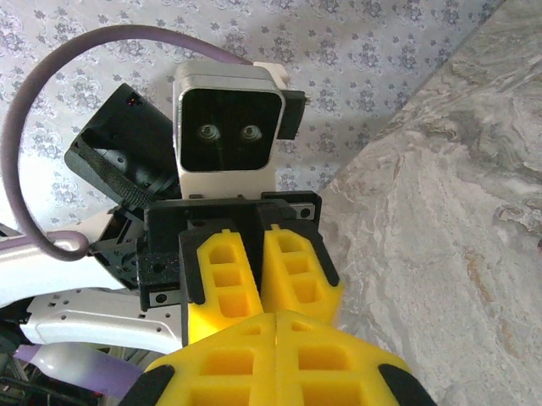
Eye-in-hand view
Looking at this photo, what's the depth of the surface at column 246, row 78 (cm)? 13.8 cm
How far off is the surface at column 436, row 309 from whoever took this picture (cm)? 35.9 cm
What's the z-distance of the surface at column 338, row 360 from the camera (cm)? 7.2 cm
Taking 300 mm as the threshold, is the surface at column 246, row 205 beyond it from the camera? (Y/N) N
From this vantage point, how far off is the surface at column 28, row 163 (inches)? 22.5 in
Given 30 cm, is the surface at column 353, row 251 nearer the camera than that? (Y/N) N
